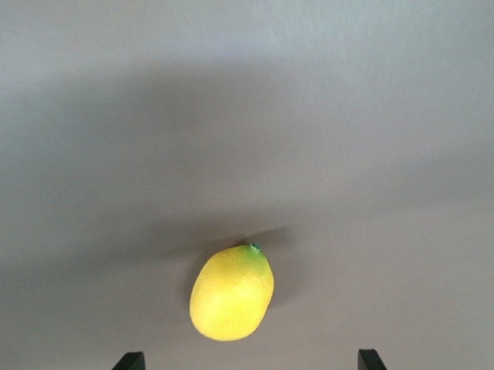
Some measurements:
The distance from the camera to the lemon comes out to 26.9 centimeters.
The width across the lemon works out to 6.1 centimeters.
